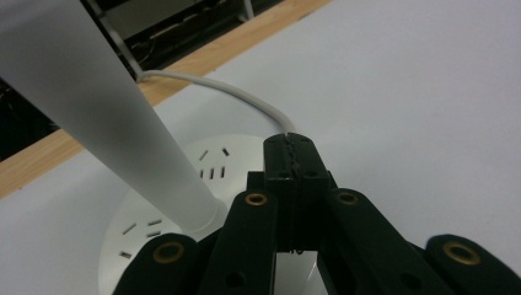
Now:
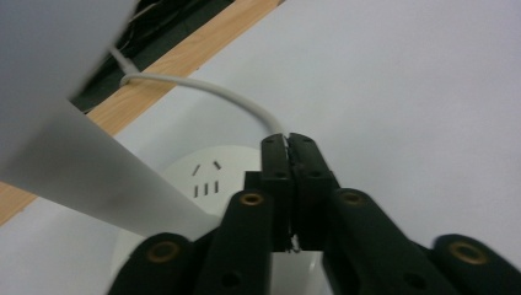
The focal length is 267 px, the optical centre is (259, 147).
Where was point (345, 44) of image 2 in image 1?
[361, 57]
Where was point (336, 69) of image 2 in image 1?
[350, 78]
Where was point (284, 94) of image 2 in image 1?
[297, 97]
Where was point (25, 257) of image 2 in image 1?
[15, 234]
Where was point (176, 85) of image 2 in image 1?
[191, 84]
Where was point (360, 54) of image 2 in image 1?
[376, 67]
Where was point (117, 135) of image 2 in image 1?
hidden
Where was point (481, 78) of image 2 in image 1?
[497, 94]
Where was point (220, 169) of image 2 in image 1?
[228, 155]
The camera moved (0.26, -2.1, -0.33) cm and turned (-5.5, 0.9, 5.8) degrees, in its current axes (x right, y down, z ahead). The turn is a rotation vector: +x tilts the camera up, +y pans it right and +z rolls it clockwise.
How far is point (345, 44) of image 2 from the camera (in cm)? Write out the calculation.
Same point in image 1: (361, 57)
Lens distortion: small
Without the rotation = (361, 57) rotated by (5.5, -0.9, -5.8) degrees = (349, 18)
Shift in y = 18 - 44 = -26 px
Pixels from centre = 18 - 147 = -129 px
Depth = (focal length × move down - pixels from centre × move ahead) / shift = (267 × (-2.1) - (-129) × (-0.33)) / (-26) = (-560.7 - 42.57) / (-26) = -603.27 / (-26) = 23.2 cm
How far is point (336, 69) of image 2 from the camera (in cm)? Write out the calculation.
Same point in image 1: (350, 78)
Lens distortion: small
Without the rotation = (350, 78) rotated by (5.5, -0.9, -5.8) degrees = (339, 41)
Shift in y = 41 - 69 = -28 px
Pixels from centre = 41 - 147 = -106 px
Depth = (focal length × move down - pixels from centre × move ahead) / shift = (267 × (-2.1) - (-106) × (-0.33)) / (-28) = (-560.7 - 34.98) / (-28) = -595.68 / (-28) = 21.3 cm
